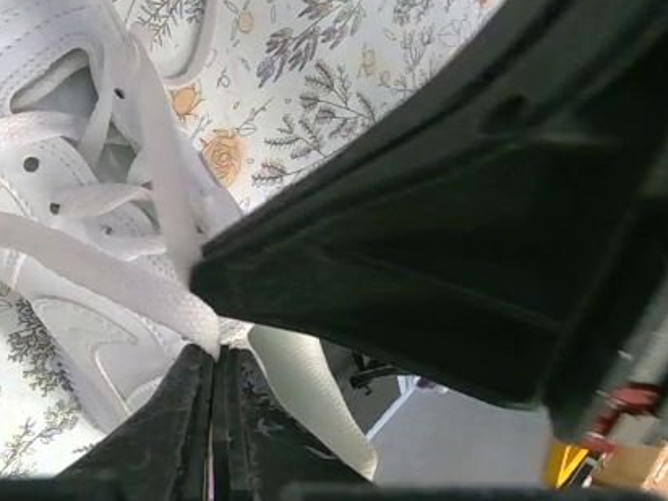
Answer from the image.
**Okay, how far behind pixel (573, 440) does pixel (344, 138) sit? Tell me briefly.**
Just about 25.9cm.

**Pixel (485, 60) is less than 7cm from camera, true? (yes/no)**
No.

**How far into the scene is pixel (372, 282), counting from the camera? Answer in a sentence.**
I'd say 15.2cm.

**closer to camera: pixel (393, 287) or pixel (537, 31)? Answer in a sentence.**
Pixel (537, 31) is in front.

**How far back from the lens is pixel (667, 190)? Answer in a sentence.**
I'd say 11.9cm.

